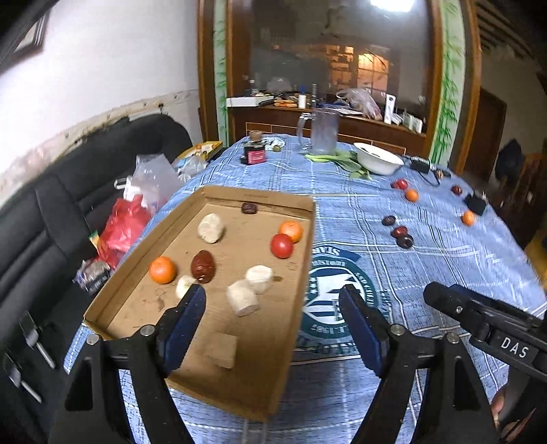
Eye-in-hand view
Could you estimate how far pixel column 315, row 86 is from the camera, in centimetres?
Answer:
100.1 cm
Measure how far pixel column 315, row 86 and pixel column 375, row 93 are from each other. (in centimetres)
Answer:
36.4 cm
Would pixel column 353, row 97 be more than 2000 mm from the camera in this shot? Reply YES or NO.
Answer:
NO
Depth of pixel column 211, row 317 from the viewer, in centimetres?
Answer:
20.0 cm
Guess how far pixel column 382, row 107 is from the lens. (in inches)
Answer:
36.0 in
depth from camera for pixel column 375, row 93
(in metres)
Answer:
0.921 m
